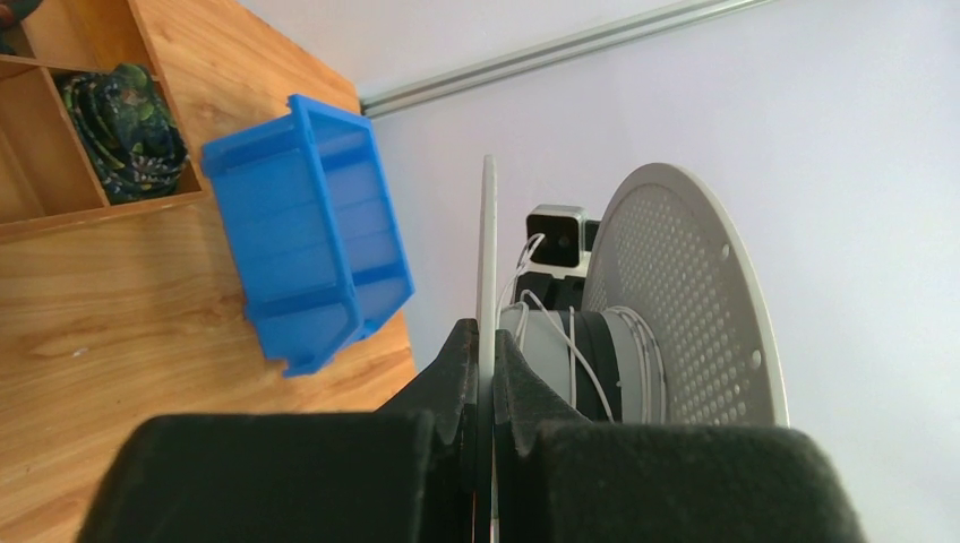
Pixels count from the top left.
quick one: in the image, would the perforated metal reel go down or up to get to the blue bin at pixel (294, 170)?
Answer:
Up
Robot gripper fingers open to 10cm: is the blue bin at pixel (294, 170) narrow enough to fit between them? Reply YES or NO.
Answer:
NO
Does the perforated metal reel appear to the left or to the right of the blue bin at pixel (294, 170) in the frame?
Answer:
Right
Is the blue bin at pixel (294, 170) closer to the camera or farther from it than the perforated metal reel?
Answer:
Farther
